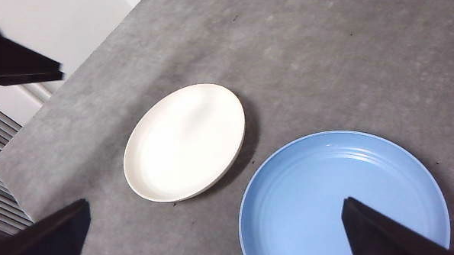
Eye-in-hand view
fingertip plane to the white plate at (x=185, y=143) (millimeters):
370
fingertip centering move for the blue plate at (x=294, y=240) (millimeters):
82 right, 172 down
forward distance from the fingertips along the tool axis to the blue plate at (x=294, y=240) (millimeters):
192
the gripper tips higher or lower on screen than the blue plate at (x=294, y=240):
higher
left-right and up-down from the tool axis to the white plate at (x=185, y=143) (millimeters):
47 left, 139 down
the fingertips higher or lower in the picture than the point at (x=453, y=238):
higher
